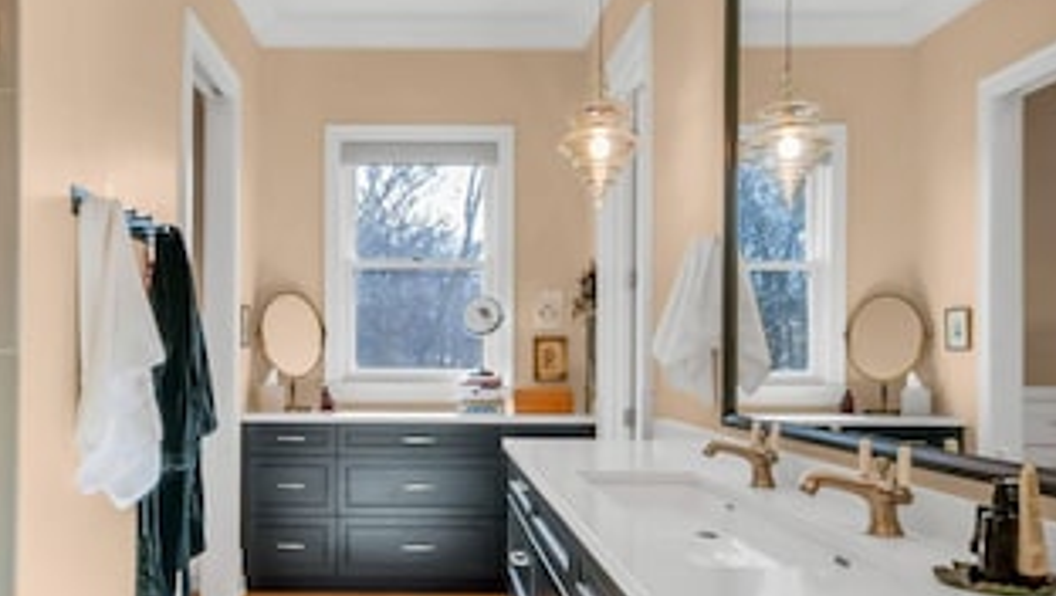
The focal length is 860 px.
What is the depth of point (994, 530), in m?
1.11
